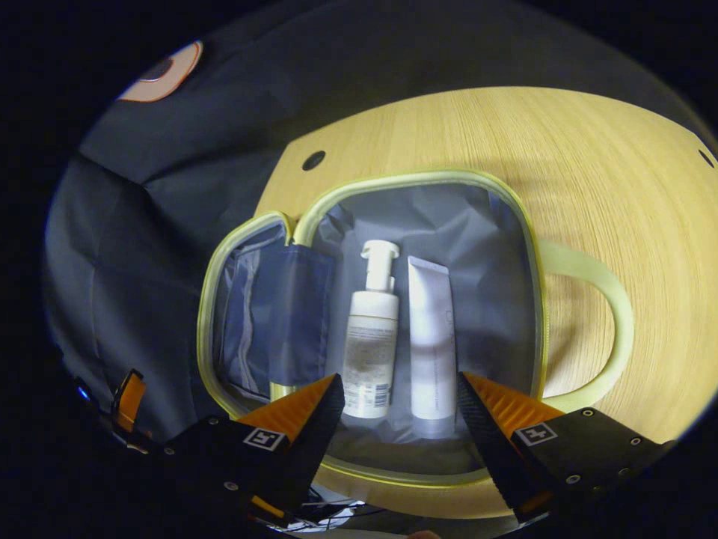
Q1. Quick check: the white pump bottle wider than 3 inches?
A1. No.

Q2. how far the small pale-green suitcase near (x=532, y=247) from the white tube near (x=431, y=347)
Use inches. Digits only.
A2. 4.7

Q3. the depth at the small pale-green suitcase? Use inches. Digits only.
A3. 5.5

